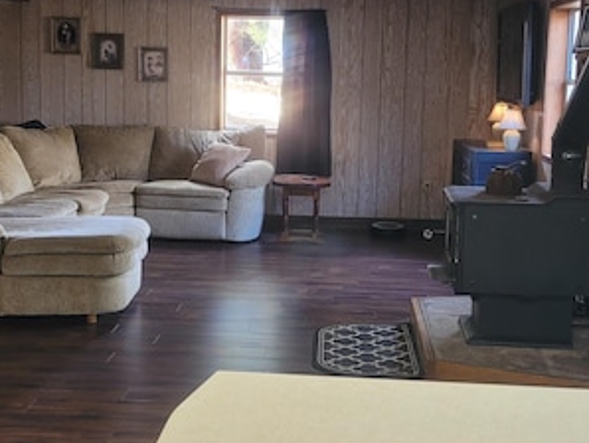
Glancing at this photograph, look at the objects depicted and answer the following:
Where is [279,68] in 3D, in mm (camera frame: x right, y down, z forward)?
(-140, -1422, 8039)

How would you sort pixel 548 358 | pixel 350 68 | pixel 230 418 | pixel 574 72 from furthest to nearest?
1. pixel 350 68
2. pixel 574 72
3. pixel 548 358
4. pixel 230 418

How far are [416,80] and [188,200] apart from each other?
2360 millimetres

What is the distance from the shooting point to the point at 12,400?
12.6ft

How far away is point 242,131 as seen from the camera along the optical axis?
25.9 feet

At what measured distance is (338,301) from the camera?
5.57 meters

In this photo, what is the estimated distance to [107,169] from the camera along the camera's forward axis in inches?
303

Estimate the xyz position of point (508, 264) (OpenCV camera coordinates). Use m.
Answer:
(0.98, 0.19, 4.05)

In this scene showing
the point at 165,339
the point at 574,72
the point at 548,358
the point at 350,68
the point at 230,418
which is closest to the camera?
the point at 230,418

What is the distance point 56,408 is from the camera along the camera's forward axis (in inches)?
148

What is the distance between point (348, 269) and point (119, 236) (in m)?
2.10

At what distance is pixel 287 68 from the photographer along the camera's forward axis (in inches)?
311

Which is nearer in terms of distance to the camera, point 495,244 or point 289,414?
point 289,414

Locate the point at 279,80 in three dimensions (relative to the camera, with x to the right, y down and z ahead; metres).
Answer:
(-0.14, -1.32, 8.07)

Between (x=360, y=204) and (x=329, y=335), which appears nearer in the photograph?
(x=329, y=335)

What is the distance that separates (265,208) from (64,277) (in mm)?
3432

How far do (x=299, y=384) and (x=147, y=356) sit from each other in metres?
3.02

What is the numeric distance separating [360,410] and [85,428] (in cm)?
239

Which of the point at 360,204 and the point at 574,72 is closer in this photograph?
the point at 574,72

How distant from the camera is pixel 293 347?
464cm

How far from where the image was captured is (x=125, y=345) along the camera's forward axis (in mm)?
4627

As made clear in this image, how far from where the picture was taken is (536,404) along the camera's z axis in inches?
58.4

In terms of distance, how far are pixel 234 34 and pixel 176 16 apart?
553 mm
